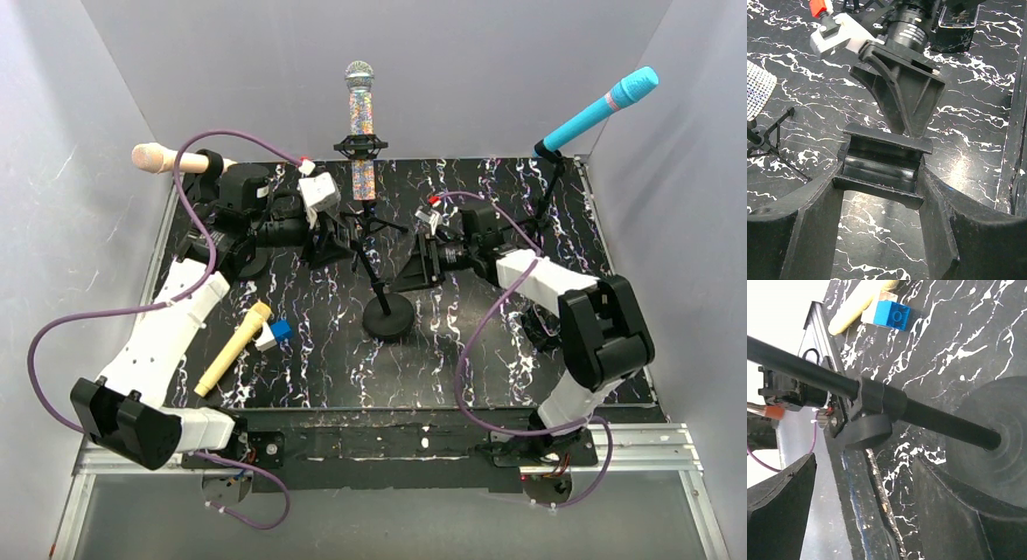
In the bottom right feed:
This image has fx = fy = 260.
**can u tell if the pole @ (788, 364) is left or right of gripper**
Left

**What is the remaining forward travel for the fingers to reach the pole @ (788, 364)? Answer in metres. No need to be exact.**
0.03 metres

